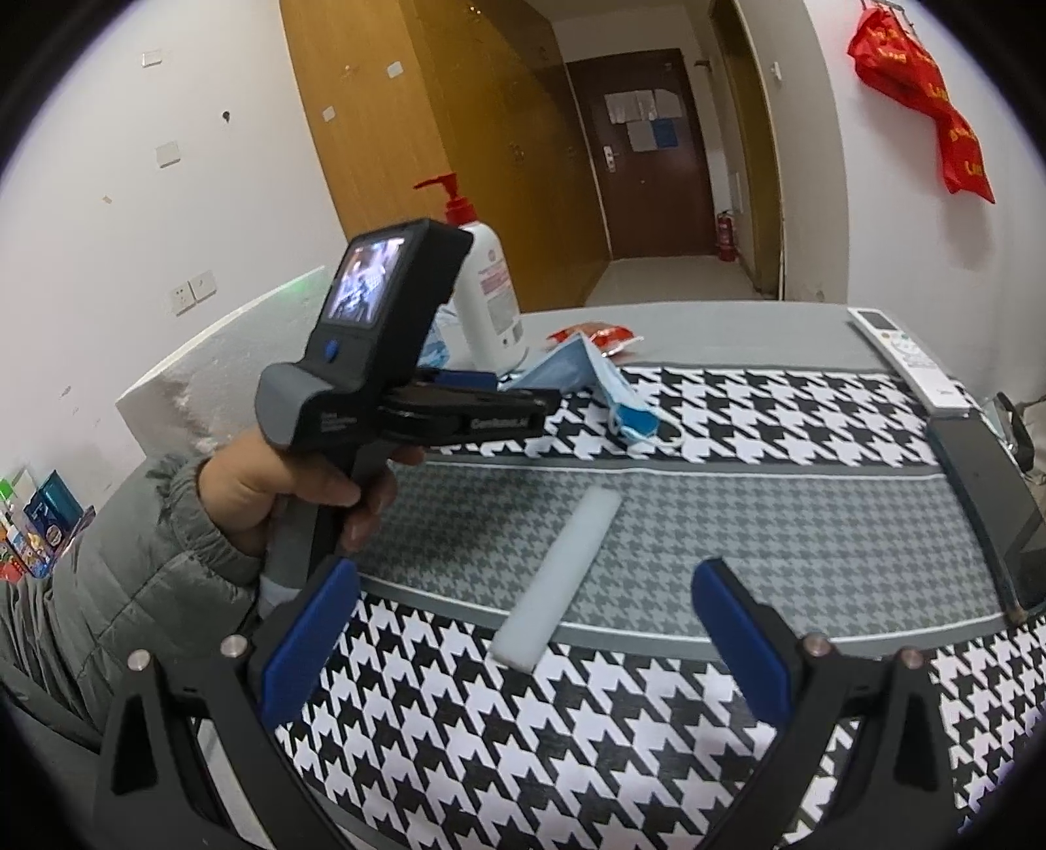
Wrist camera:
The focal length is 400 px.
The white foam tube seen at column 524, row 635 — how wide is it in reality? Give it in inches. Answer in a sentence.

Side to side, the width of the white foam tube seen at column 524, row 635 is about 0.8 inches.

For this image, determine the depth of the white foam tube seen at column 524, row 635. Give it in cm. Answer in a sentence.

From where the picture was taken, the white foam tube seen at column 524, row 635 is about 16.2 centimeters away.

